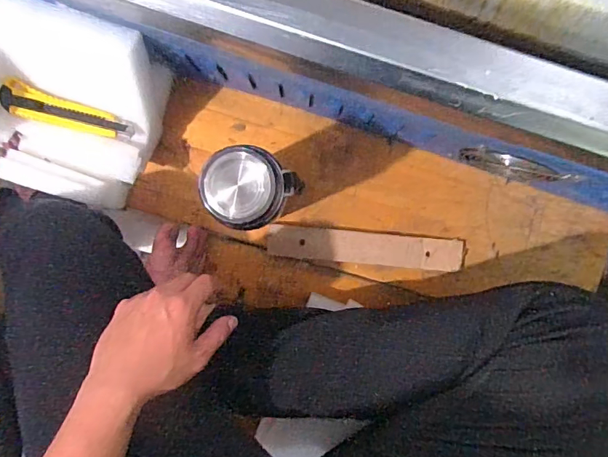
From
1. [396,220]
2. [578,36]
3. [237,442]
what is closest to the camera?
[578,36]

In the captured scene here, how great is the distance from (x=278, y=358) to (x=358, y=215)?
0.21 meters

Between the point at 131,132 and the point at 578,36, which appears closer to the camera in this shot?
the point at 578,36

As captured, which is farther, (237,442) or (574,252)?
(574,252)

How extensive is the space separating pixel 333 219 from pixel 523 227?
26.2cm

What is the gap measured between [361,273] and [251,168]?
0.983 ft

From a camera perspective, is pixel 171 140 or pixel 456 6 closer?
pixel 456 6

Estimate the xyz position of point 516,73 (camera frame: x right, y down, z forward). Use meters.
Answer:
(0.170, -0.125, 0.373)

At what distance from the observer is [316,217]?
622 mm

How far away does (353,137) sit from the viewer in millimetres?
628

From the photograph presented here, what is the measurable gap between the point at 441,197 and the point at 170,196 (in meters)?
0.36

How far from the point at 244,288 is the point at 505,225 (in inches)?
14.46

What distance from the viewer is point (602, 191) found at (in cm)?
49.5

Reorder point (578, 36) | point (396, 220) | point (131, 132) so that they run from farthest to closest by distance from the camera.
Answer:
1. point (396, 220)
2. point (131, 132)
3. point (578, 36)

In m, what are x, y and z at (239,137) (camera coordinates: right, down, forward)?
(-0.087, -0.123, 0.629)

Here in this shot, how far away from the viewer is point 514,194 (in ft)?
2.07

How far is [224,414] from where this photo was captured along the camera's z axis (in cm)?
49.4

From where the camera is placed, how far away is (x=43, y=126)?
572 millimetres

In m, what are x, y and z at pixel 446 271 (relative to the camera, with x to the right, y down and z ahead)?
(0.192, 0.058, 0.625)

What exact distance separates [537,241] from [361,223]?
24.6 centimetres

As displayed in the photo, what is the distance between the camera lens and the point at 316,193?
63.2cm

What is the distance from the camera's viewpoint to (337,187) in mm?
634

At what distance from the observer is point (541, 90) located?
0.37m
